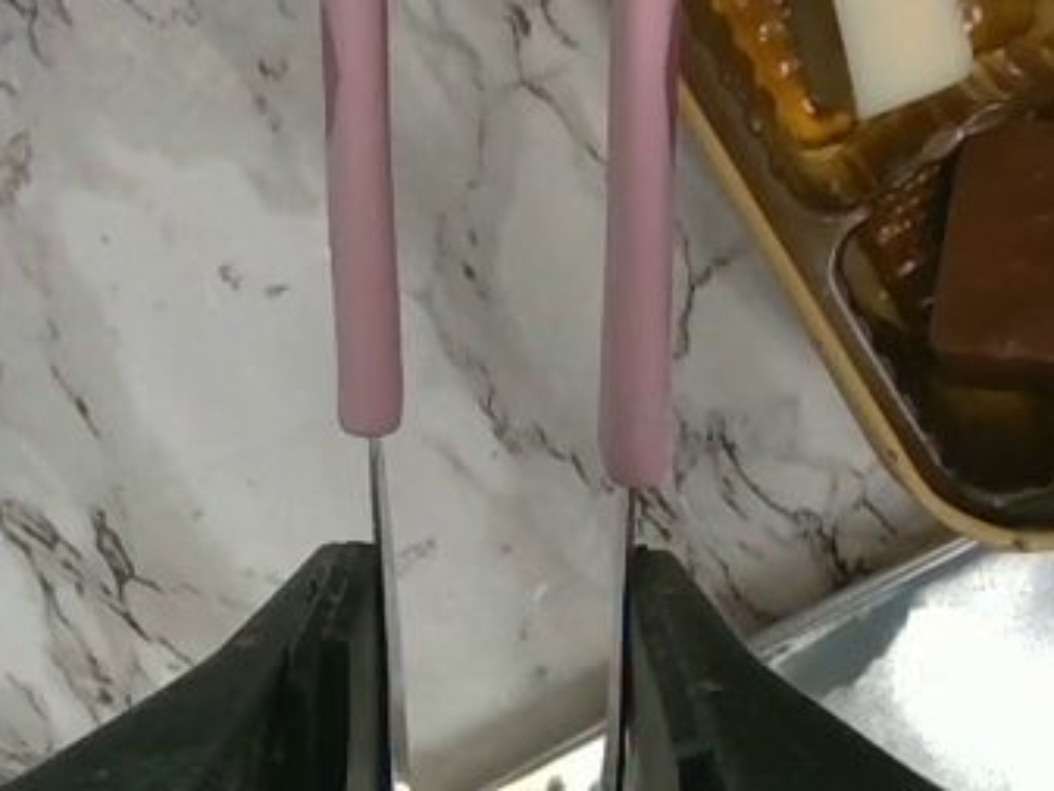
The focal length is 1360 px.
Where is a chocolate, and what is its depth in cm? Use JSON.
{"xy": [1039, 173], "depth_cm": 17.5}
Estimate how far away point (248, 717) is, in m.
0.09
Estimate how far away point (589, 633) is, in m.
0.23
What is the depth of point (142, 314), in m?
0.22
